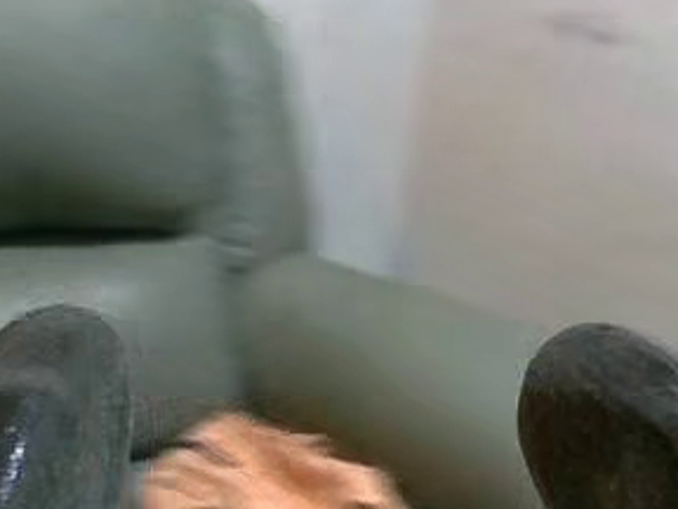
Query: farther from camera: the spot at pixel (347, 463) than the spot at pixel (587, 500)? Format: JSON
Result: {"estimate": true}
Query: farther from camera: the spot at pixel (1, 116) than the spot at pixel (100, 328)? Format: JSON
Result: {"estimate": true}
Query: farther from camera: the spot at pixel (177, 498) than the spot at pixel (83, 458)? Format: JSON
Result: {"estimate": true}
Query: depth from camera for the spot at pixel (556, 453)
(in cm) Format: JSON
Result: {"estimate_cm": 10}
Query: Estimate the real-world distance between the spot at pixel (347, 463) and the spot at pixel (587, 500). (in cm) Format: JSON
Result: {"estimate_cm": 84}
